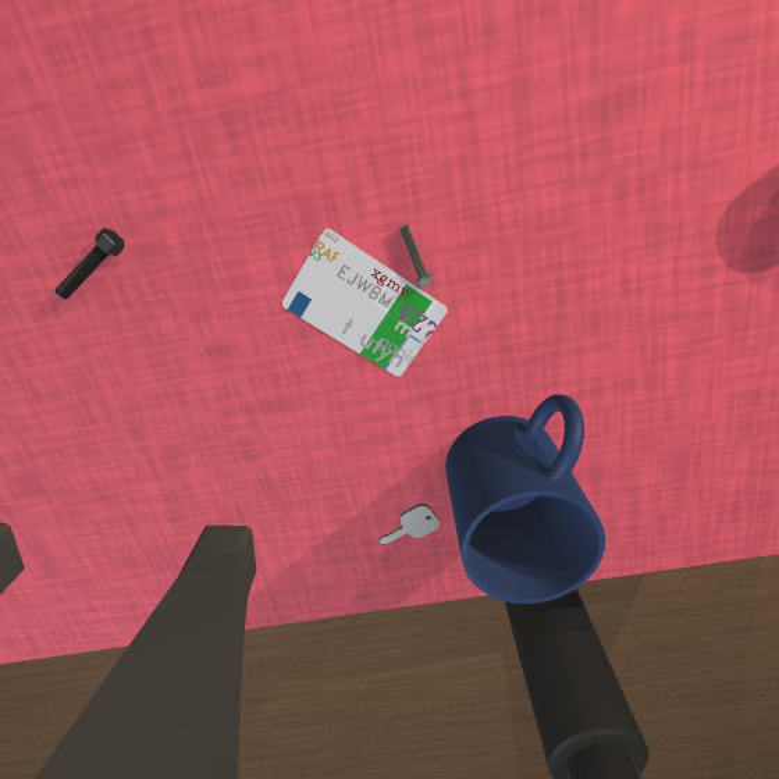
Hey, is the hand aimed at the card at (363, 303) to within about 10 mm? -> no
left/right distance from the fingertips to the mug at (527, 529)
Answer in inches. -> 5.7 in to the right
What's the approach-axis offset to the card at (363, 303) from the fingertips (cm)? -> approximately 22.0 cm
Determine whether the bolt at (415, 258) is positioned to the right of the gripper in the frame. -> yes
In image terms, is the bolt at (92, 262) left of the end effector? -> yes
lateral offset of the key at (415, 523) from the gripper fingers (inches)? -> 2.8 in to the right
